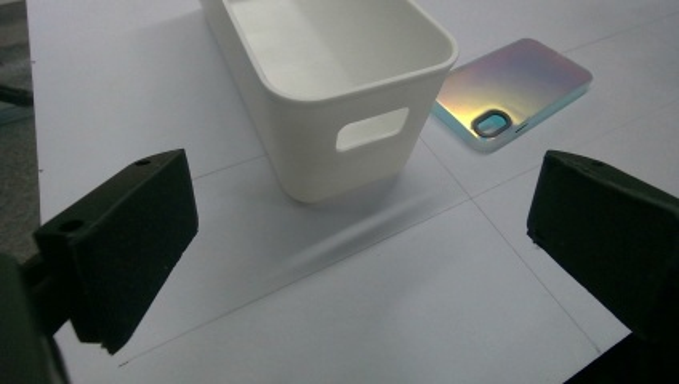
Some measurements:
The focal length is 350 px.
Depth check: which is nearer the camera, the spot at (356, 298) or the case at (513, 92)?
spot at (356, 298)
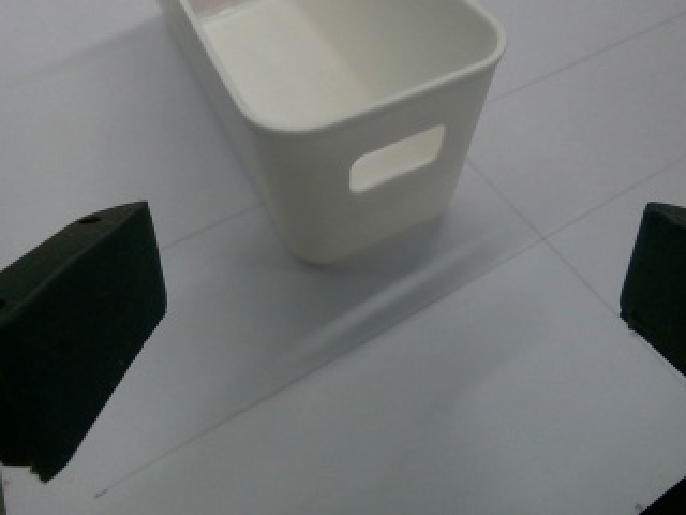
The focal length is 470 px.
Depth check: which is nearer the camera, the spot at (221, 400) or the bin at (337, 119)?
bin at (337, 119)
